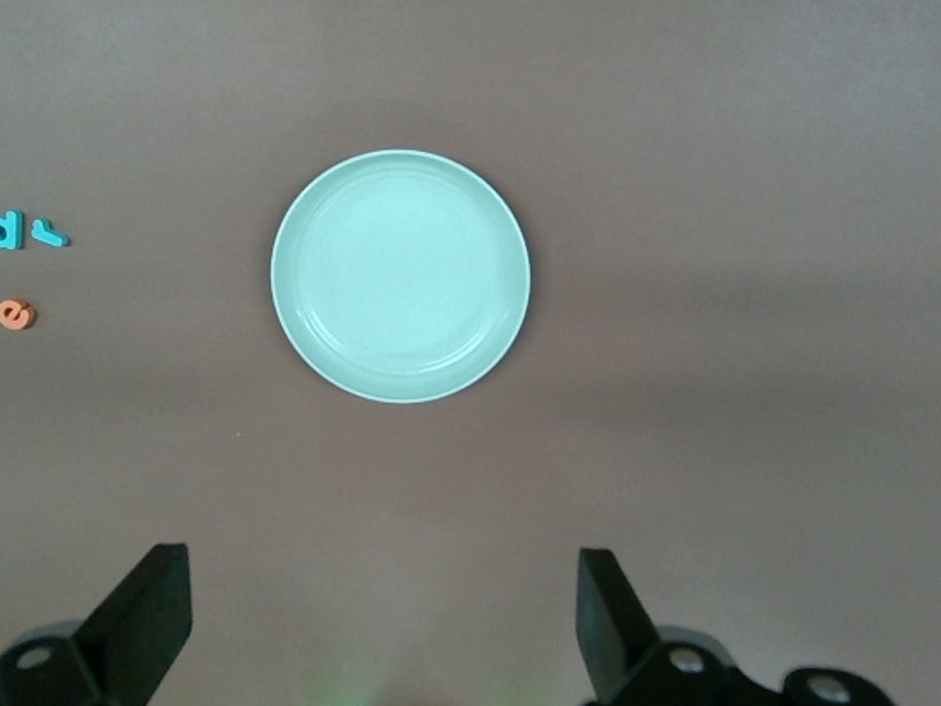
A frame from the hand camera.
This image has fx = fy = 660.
Identify whether the end effector should move up or down in the wrist image to point at the green plate at (399, 275).
Options: down | up
up
Along the approach vector, what's the offset from the TCP to the green plate at (399, 275)?
Options: 64 centimeters | 37 centimeters
37 centimeters
